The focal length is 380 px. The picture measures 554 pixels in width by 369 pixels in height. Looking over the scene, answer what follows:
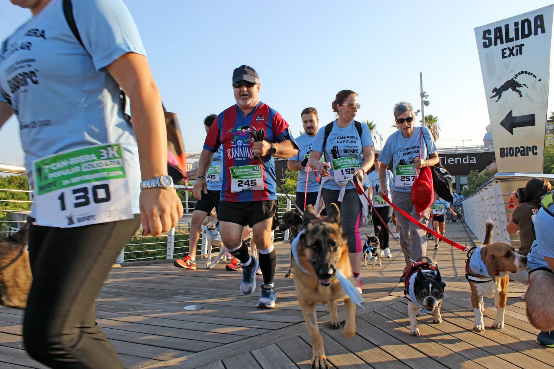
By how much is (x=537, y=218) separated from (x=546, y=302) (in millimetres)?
634

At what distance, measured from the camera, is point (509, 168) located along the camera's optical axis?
6.51m

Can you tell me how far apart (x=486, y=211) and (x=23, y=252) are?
8.69m

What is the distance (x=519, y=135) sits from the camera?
6.30 metres

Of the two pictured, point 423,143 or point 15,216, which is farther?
point 15,216

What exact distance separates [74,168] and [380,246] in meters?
7.35

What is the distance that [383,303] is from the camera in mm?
3938

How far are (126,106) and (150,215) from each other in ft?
1.70

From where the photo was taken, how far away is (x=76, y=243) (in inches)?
52.3

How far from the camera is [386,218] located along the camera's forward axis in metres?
7.85

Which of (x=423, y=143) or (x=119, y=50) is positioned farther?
(x=423, y=143)

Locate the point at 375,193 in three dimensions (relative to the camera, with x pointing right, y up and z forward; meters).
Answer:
(2.36, -0.21, 9.09)

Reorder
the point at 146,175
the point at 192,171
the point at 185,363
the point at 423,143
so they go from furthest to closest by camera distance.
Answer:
the point at 192,171, the point at 423,143, the point at 185,363, the point at 146,175

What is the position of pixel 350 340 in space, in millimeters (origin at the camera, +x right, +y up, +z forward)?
(581, -1234, 3010)

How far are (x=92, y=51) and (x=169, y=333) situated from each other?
2.58m

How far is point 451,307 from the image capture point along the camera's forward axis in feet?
12.8

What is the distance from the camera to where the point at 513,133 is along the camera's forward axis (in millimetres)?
6371

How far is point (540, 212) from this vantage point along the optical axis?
2982 millimetres

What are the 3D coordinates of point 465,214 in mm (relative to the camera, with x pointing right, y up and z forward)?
(11604, -1824, 23453)

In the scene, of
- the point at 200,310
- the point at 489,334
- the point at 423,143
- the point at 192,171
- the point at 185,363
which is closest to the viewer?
the point at 185,363

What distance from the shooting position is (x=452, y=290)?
15.0 feet

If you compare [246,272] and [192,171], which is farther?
[192,171]

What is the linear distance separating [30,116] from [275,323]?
2.67 m
